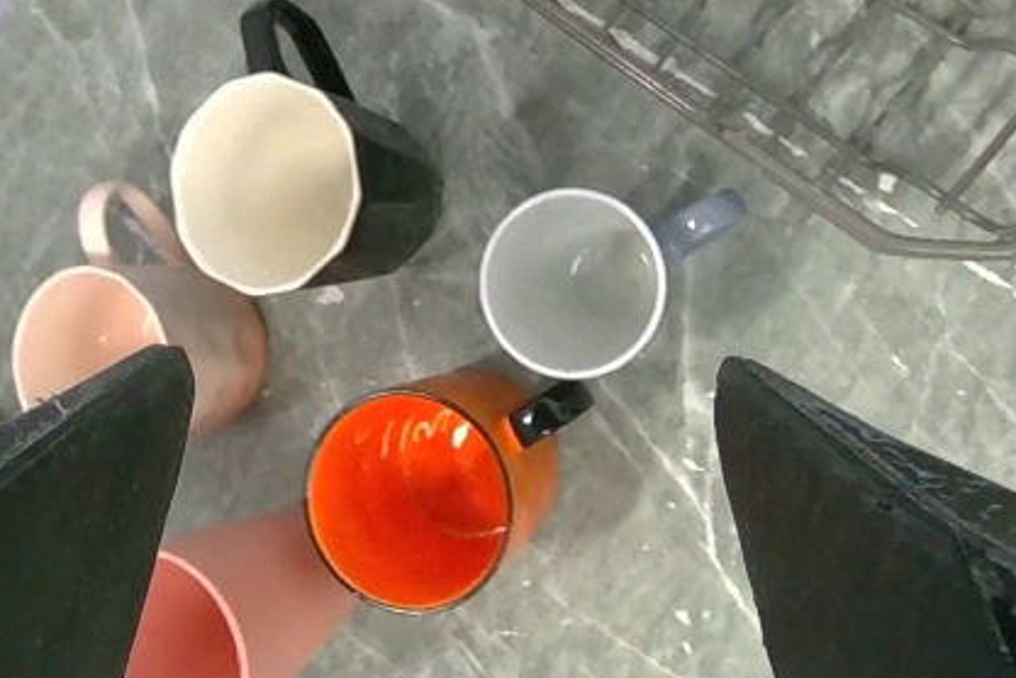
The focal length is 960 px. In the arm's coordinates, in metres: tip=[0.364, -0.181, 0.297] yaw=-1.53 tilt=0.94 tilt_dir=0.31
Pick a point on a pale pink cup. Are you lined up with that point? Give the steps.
Pale pink cup: pixel (88, 318)
Going straight down, the gripper lands at: (694, 311)
Error right in the image ≈ -0.272 m
Error up in the image ≈ -0.004 m
Image right, in the arm's axes = (cos(yaw), sin(yaw)) = (cos(-1.53), sin(-1.53)) = (0.041, -0.999)
Image up, in the arm's axes = (-sin(yaw), cos(yaw)) = (0.999, 0.041)
Move = error right · image right + error up · image up = -0.272 · (0.041, -0.999) + (-0.004) · (0.999, 0.041) = (-0.015, 0.272) m
Goal = tip + move = (0.364, -0.181) + (-0.015, 0.272) = (0.349, 0.091) m
Length of the move = √((-0.015)² + 0.272²) = 0.272 m
Lined up (within 0.02 m)? 0.272 ≥ 0.02, so no
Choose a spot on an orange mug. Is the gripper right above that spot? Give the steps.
Orange mug: pixel (437, 471)
Going straight down, the gripper lands at: (694, 311)
Error right in the image ≈ -0.117 m
Error up in the image ≈ -0.076 m
Image right, in the arm's axes = (cos(yaw), sin(yaw)) = (cos(-1.53), sin(-1.53)) = (0.041, -0.999)
Image up, in the arm's axes = (-sin(yaw), cos(yaw)) = (0.999, 0.041)
Move = error right · image right + error up · image up = -0.117 · (0.041, -0.999) + (-0.076) · (0.999, 0.041) = (-0.081, 0.114) m
Goal = tip + move = (0.364, -0.181) + (-0.081, 0.114) = (0.283, -0.067) m
Length of the move = √((-0.081)² + 0.114²) = 0.140 m
Lined up (within 0.02 m)? 0.140 ≥ 0.02, so no
